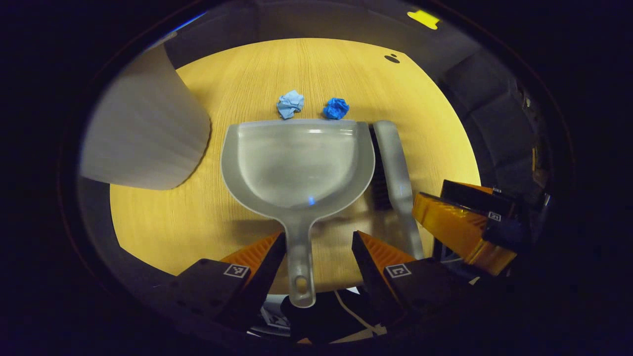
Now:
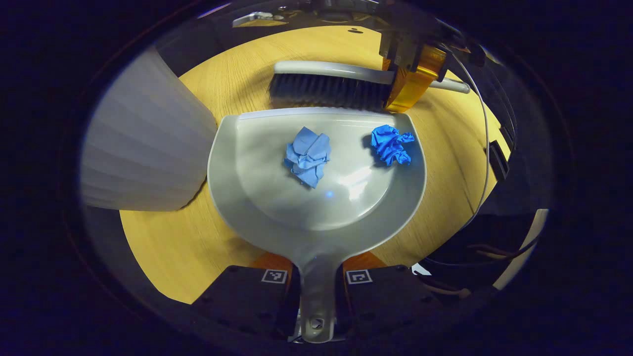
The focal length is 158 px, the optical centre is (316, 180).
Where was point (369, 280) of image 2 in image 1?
on the gripper
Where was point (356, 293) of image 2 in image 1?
on the gripper
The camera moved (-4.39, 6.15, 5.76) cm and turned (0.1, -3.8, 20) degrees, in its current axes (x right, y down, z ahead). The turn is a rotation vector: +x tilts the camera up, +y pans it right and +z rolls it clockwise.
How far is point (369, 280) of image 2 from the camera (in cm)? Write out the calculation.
Match in image 1: it moves with the camera, so can't triangulate
Depth ≈ 6.5 cm
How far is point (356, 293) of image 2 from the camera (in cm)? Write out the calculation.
Match in image 1: it moves with the camera, so can't triangulate
Depth ≈ 5.6 cm
